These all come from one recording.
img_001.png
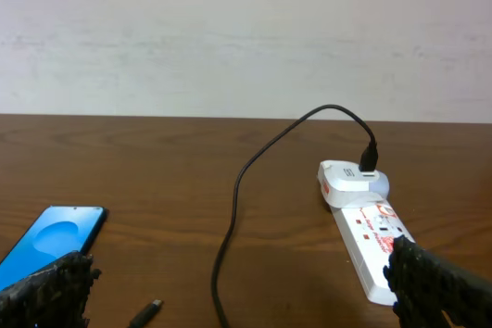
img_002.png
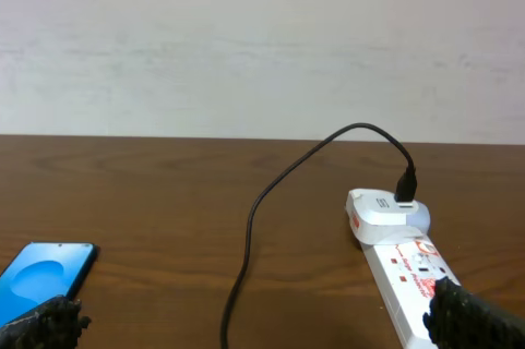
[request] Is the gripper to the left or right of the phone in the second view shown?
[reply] Right.
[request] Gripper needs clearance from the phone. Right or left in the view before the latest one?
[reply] Right.
